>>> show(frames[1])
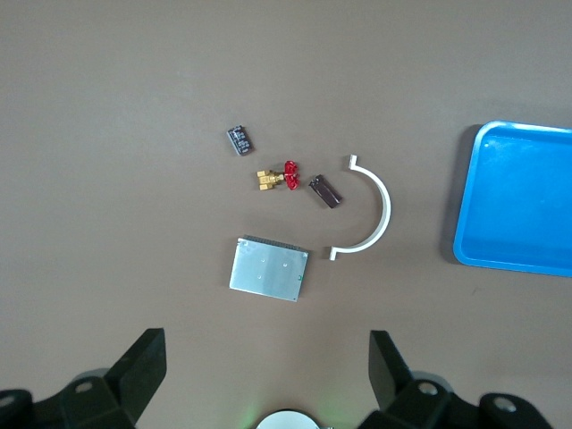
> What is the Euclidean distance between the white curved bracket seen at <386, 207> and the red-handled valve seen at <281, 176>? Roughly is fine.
About 0.20 metres apart.
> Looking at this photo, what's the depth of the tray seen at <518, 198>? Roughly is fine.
The depth is 0.65 metres.
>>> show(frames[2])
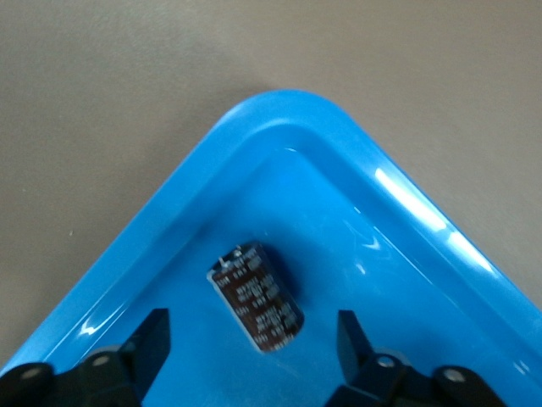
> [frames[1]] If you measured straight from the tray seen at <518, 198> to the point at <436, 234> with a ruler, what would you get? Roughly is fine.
Roughly 0.17 metres in a straight line.
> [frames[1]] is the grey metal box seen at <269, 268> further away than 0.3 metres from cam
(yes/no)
Yes.
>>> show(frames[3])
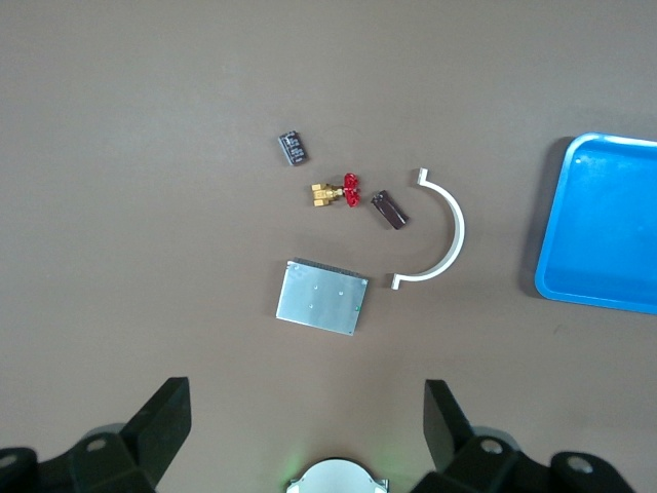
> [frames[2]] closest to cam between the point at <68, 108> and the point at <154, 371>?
It looks like the point at <154, 371> is nearer.
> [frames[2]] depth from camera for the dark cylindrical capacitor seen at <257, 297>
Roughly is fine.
It's about 0.15 metres away.
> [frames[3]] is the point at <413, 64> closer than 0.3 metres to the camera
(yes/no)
No.
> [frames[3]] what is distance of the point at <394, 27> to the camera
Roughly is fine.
Close to 0.60 metres.
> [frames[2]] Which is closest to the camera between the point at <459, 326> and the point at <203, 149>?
Pretty sure it's the point at <203, 149>.
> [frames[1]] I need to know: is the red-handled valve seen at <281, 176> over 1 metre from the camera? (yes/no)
No.
